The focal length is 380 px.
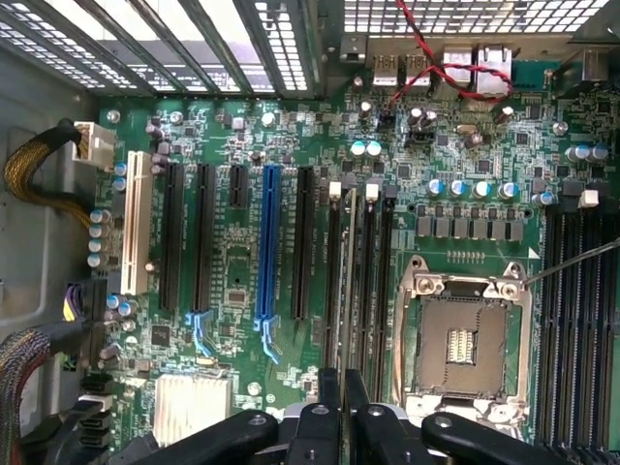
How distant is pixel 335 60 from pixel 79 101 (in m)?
0.160

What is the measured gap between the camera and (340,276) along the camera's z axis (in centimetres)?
22.8

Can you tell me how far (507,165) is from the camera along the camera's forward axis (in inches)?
8.73

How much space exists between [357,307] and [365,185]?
0.073 meters

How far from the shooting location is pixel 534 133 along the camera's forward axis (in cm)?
22.0

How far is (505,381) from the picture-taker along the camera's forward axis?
0.721ft

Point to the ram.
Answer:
[349, 281]

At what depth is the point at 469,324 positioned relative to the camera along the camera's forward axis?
0.221 metres

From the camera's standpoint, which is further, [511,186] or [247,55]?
[511,186]

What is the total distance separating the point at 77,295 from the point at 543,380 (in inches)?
10.60

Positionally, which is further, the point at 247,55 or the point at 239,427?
the point at 247,55

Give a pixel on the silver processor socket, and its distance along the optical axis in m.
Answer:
(470, 339), 0.222 m

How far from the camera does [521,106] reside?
0.726 ft

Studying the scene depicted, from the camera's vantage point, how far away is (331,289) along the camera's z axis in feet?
0.748

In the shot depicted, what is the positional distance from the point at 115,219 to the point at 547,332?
0.268 metres

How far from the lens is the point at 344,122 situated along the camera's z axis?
9.06 inches

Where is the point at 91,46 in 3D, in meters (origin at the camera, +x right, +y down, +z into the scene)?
(-0.103, -0.090, 0.178)

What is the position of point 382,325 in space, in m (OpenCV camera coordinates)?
(0.043, 0.052, 0.224)

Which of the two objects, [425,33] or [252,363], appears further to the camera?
[252,363]
